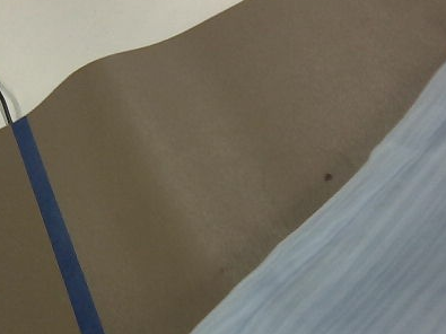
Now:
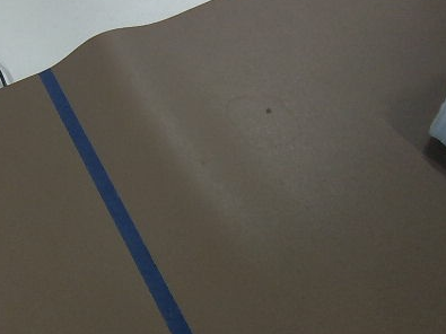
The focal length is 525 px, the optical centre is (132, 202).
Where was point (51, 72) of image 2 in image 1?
[26, 122]
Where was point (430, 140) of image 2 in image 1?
out of view
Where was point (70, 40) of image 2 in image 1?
[87, 53]
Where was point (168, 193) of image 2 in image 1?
[168, 315]
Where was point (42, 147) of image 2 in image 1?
[4, 234]
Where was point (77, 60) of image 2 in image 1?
[59, 102]
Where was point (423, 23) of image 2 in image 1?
out of view
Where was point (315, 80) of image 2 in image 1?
[404, 121]
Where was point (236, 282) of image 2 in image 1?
out of view
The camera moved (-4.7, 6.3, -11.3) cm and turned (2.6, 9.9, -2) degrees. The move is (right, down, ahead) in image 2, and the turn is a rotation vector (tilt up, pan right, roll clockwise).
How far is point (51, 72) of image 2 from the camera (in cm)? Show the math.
Same point in image 1: (26, 122)
Lens distortion: small
Without the rotation = (26, 122) rotated by (-2.6, -9.9, 2) degrees = (-69, 137)
Parallax in x = -69 - 51 = -120 px
Pixels from centre = -69 - 132 = -201 px
Depth = (focal length × move right - pixels from centre × move ahead) / parallax = (525 × (-4.7) - (-201) × (-11.3)) / (-120) = (-2467.5 - 2271.3) / (-120) = -4738.8 / (-120) = 39.5 cm
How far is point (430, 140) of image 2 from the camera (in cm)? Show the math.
Same point in image 1: out of view, so can't triangulate
Depth ≈ 32.5 cm
